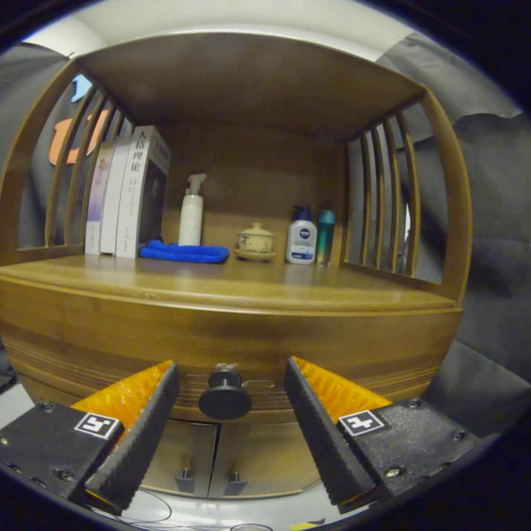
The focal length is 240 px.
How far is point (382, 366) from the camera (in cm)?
17.8
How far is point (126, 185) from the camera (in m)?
0.341
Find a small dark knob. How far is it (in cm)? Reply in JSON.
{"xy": [223, 399], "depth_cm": 12.8}
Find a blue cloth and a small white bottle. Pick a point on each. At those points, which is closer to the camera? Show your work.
Blue cloth: pixel (191, 253), depth: about 37.1 cm
Small white bottle: pixel (302, 231), depth: about 47.9 cm
Depths: 37.1 < 47.9
Closer: blue cloth
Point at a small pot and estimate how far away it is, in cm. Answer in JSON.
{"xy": [257, 240], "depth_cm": 44.0}
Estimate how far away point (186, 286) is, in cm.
19.8
